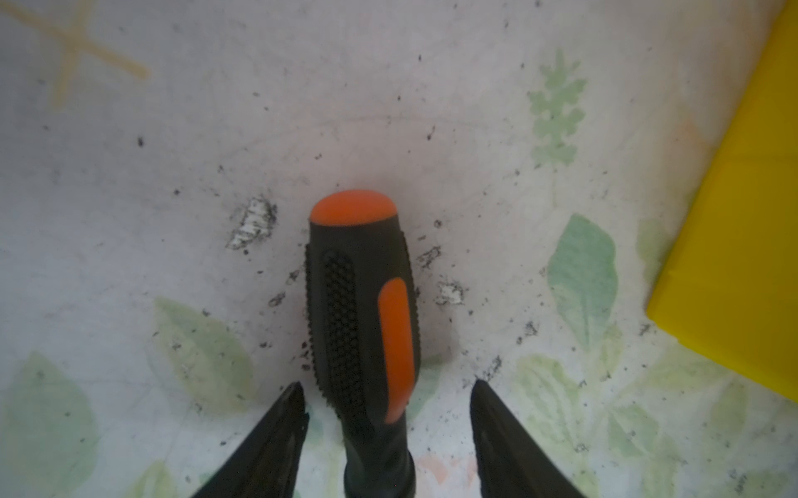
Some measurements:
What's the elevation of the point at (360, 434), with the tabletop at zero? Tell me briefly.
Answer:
Its height is 2.5 centimetres.
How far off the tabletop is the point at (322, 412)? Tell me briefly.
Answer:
It's 0.0 centimetres up.
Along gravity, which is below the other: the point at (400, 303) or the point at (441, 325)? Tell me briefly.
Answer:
The point at (441, 325) is lower.
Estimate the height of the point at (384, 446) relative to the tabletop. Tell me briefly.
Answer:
It's 2.3 centimetres up.
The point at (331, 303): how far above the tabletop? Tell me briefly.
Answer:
Its height is 2.7 centimetres.
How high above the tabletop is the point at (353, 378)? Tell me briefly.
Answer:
It's 2.8 centimetres up.
